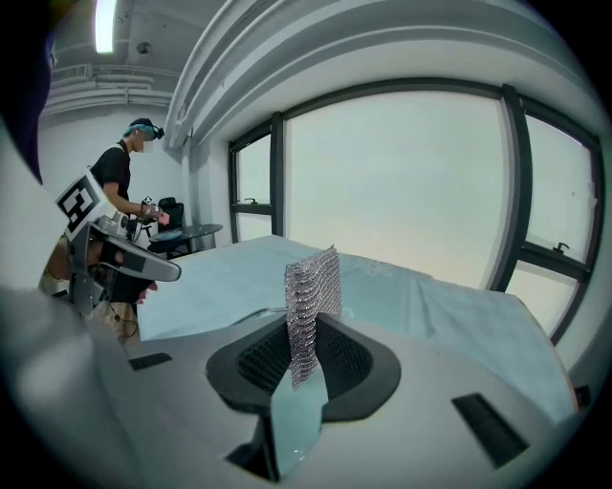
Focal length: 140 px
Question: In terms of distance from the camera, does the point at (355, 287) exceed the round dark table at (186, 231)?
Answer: No.

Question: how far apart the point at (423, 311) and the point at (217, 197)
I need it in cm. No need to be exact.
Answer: Approximately 216 cm.

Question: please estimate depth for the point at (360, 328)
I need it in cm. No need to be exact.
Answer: Approximately 8 cm.

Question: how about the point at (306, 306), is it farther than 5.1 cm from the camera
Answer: Yes.

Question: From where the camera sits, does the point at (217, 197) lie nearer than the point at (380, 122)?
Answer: No.

